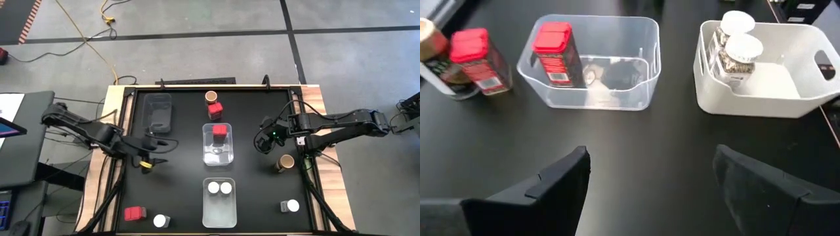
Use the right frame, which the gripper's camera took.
In the tool frame, the brown jar near <435, 56> is offset from the fingertips by 297 mm left, 41 mm up and 223 mm forward.
The white tub near <761, 99> sits 264 mm from the gripper's fingertips.
